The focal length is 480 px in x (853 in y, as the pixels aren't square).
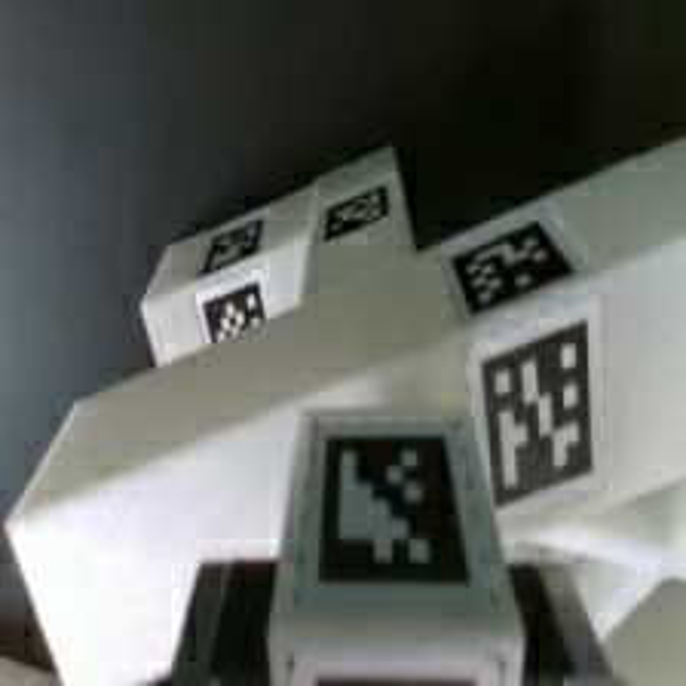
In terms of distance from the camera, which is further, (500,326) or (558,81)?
(558,81)

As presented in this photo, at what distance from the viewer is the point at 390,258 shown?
0.128 meters

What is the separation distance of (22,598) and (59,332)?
8.3 centimetres

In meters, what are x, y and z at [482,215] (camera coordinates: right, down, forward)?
(0.053, -0.027, 0.190)

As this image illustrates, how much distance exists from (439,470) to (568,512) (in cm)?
4.6

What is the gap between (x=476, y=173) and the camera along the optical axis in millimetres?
186

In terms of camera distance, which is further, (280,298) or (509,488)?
(280,298)

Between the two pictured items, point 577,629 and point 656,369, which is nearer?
point 577,629

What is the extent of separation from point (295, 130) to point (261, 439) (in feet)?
0.327

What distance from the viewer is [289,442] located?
0.323ft

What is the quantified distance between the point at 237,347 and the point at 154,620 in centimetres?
3.8

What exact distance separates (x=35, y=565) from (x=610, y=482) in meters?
0.121

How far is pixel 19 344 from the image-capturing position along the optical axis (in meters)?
0.199

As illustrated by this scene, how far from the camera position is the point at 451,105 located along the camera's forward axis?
180 mm

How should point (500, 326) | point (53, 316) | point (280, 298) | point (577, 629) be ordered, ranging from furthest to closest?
point (53, 316) > point (280, 298) > point (500, 326) > point (577, 629)

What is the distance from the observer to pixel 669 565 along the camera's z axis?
115mm

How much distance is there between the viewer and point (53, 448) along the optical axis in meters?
0.113

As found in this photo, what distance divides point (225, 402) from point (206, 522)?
15 mm

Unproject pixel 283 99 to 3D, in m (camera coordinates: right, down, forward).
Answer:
(-0.024, -0.049, 0.178)

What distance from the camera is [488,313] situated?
9.7 cm

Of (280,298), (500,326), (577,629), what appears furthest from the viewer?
(280,298)

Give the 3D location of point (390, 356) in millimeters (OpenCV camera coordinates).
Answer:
(9, 2, 99)

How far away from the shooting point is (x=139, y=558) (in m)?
0.102
